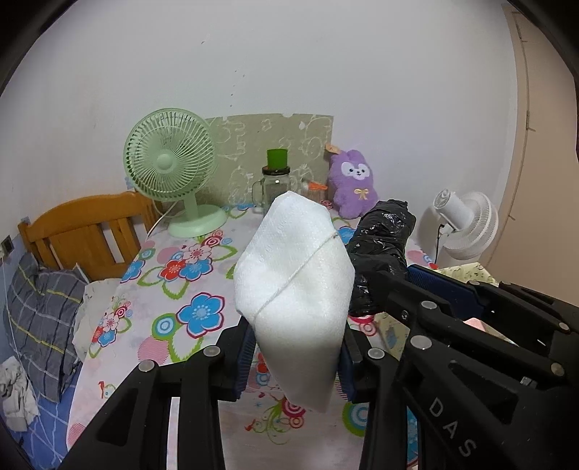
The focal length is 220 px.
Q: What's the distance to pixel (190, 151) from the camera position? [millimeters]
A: 389 millimeters
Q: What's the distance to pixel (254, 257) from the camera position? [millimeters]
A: 107 millimeters
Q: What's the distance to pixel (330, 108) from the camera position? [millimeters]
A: 569 millimeters
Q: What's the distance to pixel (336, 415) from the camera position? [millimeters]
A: 208 millimeters
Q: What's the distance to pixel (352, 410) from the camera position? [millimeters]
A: 212 millimeters
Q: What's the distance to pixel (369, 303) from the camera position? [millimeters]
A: 132 millimeters
